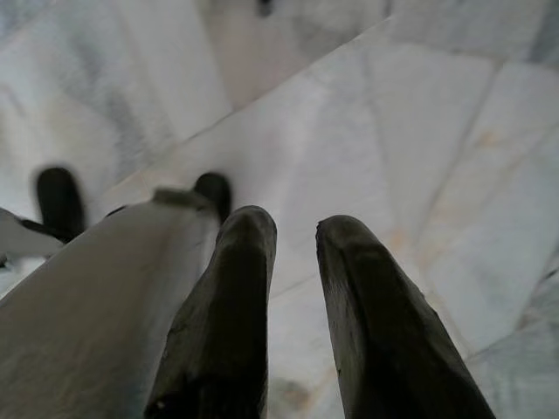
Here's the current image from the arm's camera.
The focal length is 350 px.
<question>how far away is point (304, 58) from the camera in this shot</question>
<answer>23 inches.</answer>
<question>how far away is point (152, 79) from the camera in this shot</question>
<answer>23 inches.</answer>
<question>how far away is point (148, 23) from the camera in this shot</question>
<answer>23 inches.</answer>
<question>how far away is point (203, 112) from the camera in this shot</question>
<answer>24 inches.</answer>
<question>how far away is point (239, 189) from the camera in this shot</question>
<answer>25 inches.</answer>
<question>how far away is point (214, 45) from the camera in this shot</question>
<answer>23 inches.</answer>
<question>Judge whether point (175, 323) lies more than 5 inches away from the camera.</question>
<answer>No.</answer>
